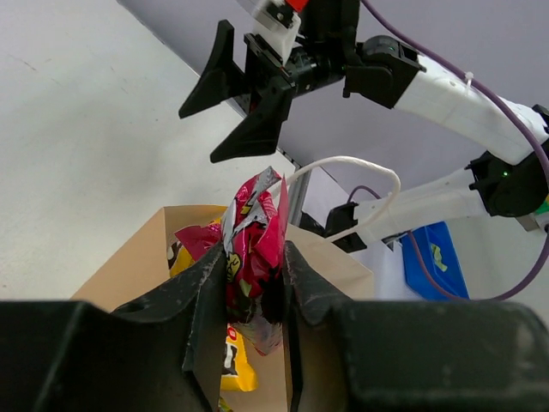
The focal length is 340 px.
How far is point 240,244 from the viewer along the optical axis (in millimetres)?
125

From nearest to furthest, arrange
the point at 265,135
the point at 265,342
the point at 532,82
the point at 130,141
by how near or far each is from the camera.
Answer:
the point at 265,342 < the point at 265,135 < the point at 130,141 < the point at 532,82

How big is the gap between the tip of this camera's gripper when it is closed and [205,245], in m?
0.023

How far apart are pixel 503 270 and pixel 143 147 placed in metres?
1.336

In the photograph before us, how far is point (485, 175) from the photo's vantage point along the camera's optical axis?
471mm

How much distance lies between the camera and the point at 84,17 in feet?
1.893

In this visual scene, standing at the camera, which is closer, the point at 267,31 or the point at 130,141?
the point at 267,31

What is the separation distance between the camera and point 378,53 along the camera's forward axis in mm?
374

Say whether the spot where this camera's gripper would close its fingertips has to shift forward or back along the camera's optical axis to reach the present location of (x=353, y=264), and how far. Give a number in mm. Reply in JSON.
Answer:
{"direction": "forward", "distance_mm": 149}

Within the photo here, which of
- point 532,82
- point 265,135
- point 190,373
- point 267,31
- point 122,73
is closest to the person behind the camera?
point 190,373

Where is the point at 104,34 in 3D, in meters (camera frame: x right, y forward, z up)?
(-0.290, 0.590, 0.309)

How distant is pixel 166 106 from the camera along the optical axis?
0.618 meters

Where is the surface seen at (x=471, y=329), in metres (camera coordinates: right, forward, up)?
(0.020, 0.032, -0.012)

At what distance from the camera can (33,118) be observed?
0.441 m

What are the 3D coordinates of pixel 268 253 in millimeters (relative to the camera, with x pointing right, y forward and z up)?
(0, 122, -16)

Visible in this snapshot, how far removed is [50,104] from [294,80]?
344 mm

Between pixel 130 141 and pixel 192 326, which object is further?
pixel 130 141

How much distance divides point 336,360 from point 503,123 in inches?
18.65

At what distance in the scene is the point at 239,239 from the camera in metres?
0.126

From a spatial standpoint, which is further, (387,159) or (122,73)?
(387,159)

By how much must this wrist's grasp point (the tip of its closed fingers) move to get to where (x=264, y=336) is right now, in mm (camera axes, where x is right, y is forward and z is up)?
(4, -16, -34)

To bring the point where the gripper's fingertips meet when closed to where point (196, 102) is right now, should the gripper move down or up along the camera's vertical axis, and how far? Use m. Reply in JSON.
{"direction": "up", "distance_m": 0.148}

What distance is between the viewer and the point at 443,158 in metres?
0.801

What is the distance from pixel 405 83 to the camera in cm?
39.0

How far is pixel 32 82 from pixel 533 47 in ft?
2.698

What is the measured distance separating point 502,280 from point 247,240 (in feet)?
4.705

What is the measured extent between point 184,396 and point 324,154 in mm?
822
